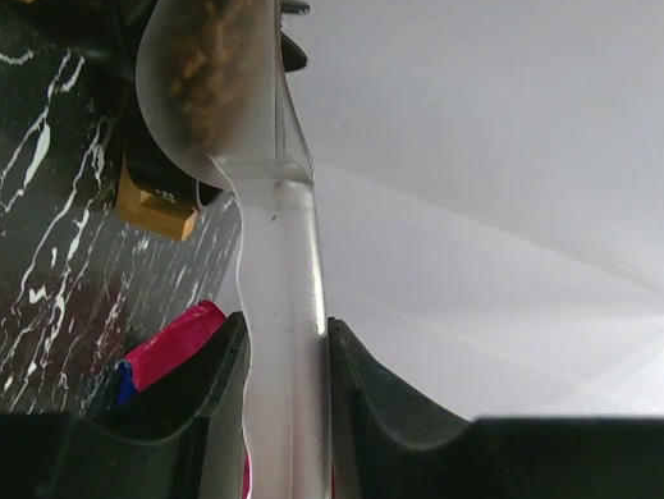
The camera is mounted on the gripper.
Q: What is the depth value of the surface at (660, 120)? Measure in millimetres. Tell me briefly.
A: Its depth is about 613 mm.
Q: Relative to the camera, is the surface at (156, 39) nearer than the surface at (346, 23)? True or false?
A: True
Q: How far is the surface at (572, 355) from me, looking through this camera? Measure in millimetres. Tell me briefly.
A: Roughly 1040 mm.
Q: Tell me the distance from the viewpoint to the surface at (656, 375). Measure in millimetres. Tell me briefly.
A: I'd estimate 1050 mm.
Q: What's the z-distance of the surface at (398, 205) from the camera? Measure in millimetres. Tell me briefly.
A: I'd estimate 1060 mm.
Q: what is distance of the surface at (481, 389) to the camera
Measure in millimetres. Tell me briefly.
A: Estimated at 1004 mm.
Q: Using depth, how far is the surface at (572, 355) from the surface at (656, 375)? Measure in millimetres. Tell me briefly.
A: Best guess: 178 mm.
